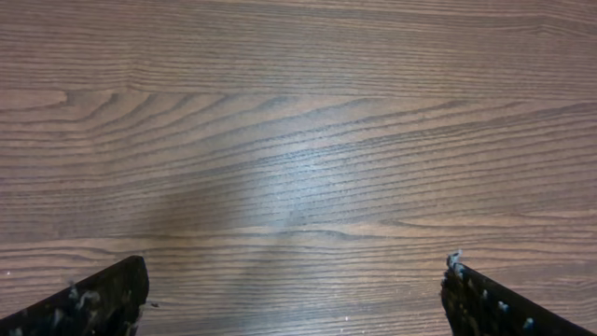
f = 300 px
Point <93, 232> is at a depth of 0.24 m.
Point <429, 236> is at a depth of 0.29 m.
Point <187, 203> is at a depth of 0.26 m.
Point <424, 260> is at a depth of 0.29 m.
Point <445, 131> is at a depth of 0.31 m.
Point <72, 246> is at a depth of 0.24 m.
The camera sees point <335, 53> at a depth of 0.30 m.
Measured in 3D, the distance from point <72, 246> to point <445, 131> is 0.35 m.
